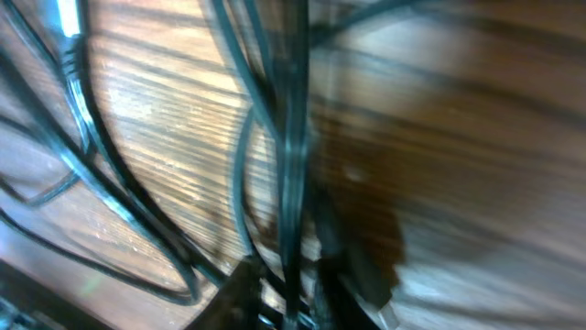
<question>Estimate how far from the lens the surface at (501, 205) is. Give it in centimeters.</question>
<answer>Roughly 6.0 cm</answer>
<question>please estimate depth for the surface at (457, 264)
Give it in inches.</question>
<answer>Roughly 2.9 in</answer>
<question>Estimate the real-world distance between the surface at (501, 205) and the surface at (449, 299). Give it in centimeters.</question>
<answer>Roughly 3.5 cm</answer>
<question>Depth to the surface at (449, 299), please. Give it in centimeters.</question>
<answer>Roughly 8.1 cm</answer>
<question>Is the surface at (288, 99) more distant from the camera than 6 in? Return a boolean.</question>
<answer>False</answer>
